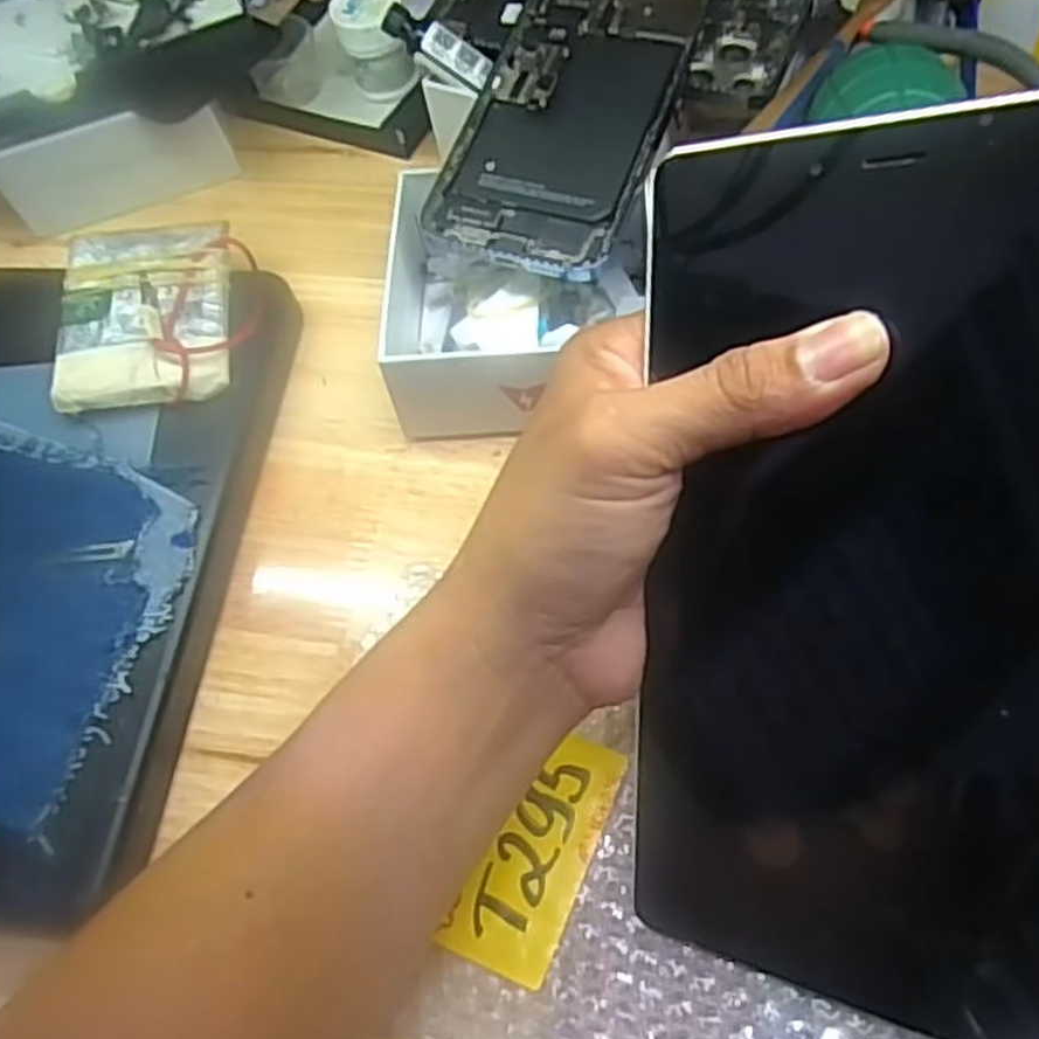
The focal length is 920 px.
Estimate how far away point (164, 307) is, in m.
0.367
